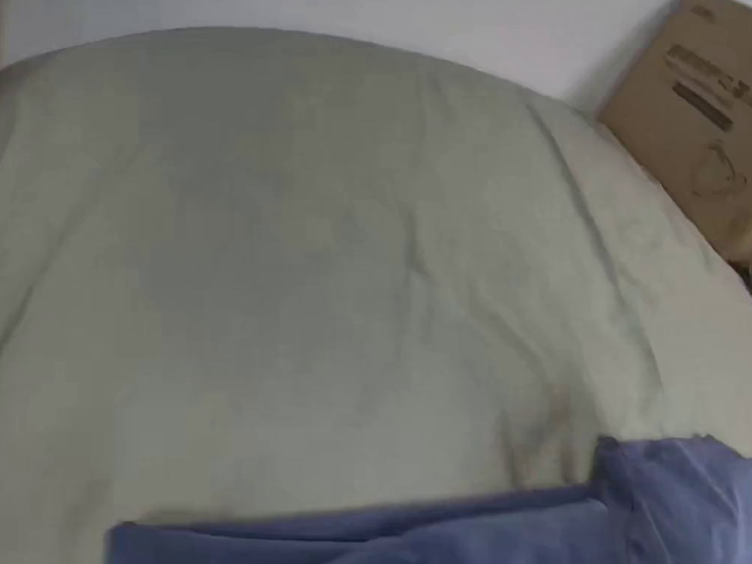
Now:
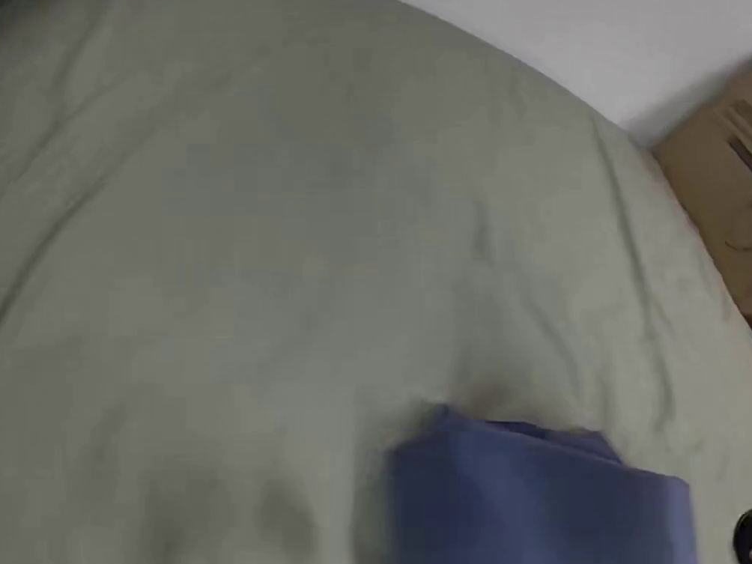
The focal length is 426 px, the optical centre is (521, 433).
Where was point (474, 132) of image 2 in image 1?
[396, 145]
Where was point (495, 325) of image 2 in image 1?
[441, 341]
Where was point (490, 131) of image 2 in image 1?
[415, 139]
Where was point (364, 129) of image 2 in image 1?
[276, 174]
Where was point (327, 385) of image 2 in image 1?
[267, 452]
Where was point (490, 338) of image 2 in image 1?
[438, 357]
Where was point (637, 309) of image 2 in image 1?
[605, 284]
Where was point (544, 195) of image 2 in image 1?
[481, 189]
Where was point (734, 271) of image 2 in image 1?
[708, 219]
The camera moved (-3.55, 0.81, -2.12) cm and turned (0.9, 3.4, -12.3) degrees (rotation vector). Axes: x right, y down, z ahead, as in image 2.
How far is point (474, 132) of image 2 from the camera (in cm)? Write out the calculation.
In image 1: (396, 145)
Lens distortion: too large to triangulate
Depth by eye ≈ 40.0 cm
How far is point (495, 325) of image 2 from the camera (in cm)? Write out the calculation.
In image 1: (441, 341)
Lens distortion: small
Without the rotation = (441, 341) rotated by (-0.9, -3.4, 12.3) degrees = (436, 329)
Shift in x = 436 − 495 = -59 px
Pixels from centre = 436 − 521 = -85 px
Depth = (focal length × move right − pixels from centre × move ahead) ÷ shift = (426 × (-3.55) − (-85) × (-2.12)) ÷ (-59) = (-1512.3 − 180.2) ÷ (-59) = -1692.5 ÷ (-59) = 28.7 cm
